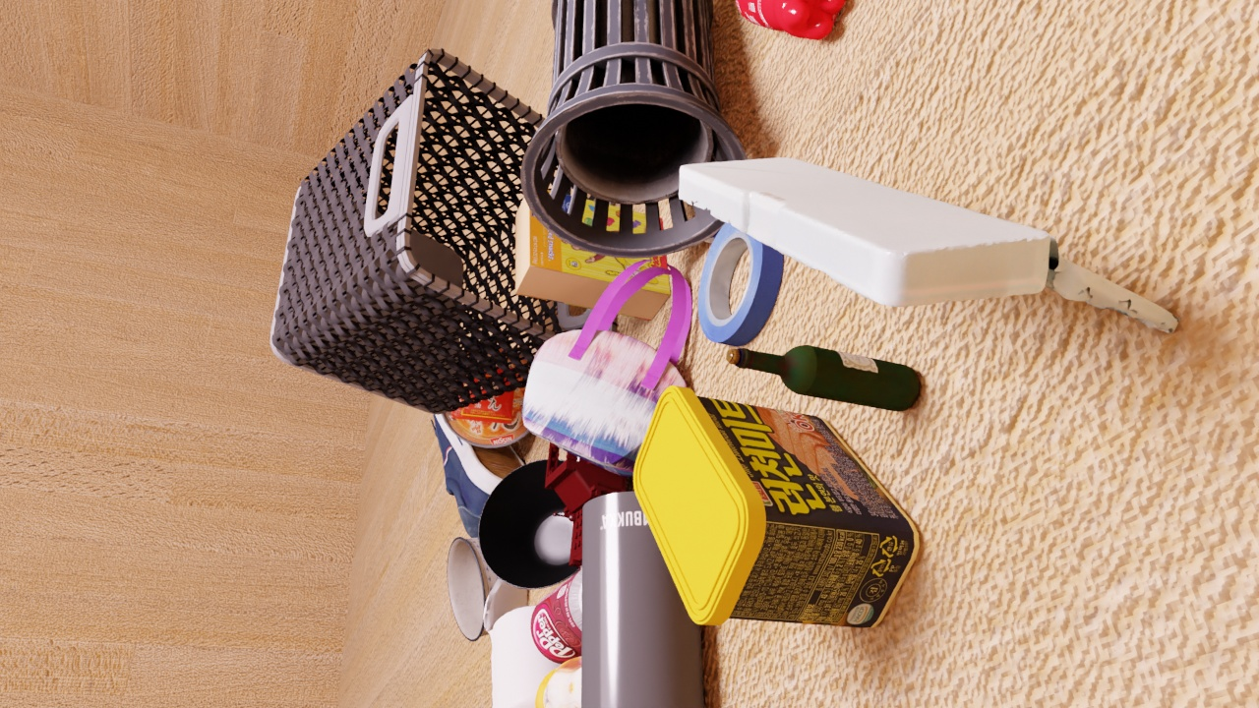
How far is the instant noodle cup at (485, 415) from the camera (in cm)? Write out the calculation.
Opposite edges: (443, 417), (523, 388)
Actual size ≈ 10.5 cm
Size in the image = sqrt((523 - 443)^2 + (417 - 388)^2) = 85 px
Focal length ≈ 900 px
Depth = focal length * actual size / size in the image = 900 * 10.5 / 85 = 111.2 cm
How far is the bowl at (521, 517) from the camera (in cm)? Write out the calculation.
Opposite edges: (529, 462), (528, 588)
Actual size ≈ 11.8 cm
Size in the image = sqrt((529 - 528)^2 + (588 - 462)^2) = 126 px
Depth = focal length * actual size / size in the image = 900 * 11.8 / 126 = 84.3 cm
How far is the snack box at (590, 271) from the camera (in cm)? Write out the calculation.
Opposite edges: (515, 236), (663, 305)
Actual size ≈ 14.3 cm
Size in the image = sqrt((663 - 515)^2 + (305 - 236)^2) = 163 px
Depth = focal length * actual size / size in the image = 900 * 14.3 / 163 = 79.0 cm
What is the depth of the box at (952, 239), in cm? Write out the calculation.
Opposite edges: (678, 186), (1173, 327)
Actual size ≈ 22.3 cm
Size in the image = sqrt((1173 - 678)^2 + (327 - 186)^2) = 515 px
Depth = focal length * actual size / size in the image = 900 * 22.3 / 515 = 39.0 cm
